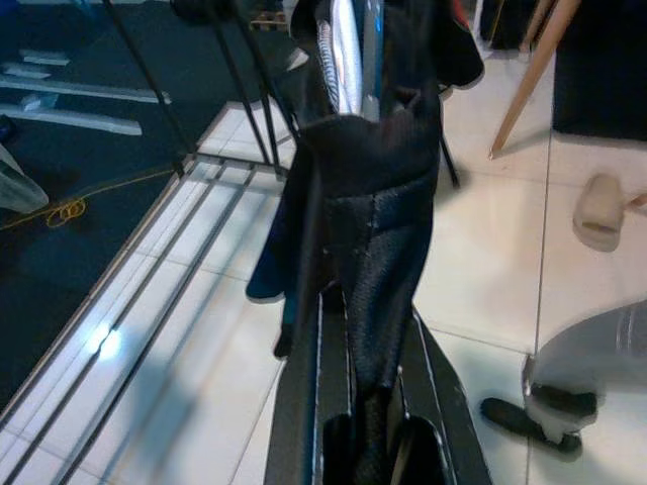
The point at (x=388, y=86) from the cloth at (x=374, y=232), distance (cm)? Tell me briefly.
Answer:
roughly 4.5 cm
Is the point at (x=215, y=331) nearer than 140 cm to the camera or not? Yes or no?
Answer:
Yes.
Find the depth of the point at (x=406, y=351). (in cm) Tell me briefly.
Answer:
Close to 7.3 cm.
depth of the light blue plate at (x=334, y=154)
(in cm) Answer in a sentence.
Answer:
I can't find the light blue plate in this picture.
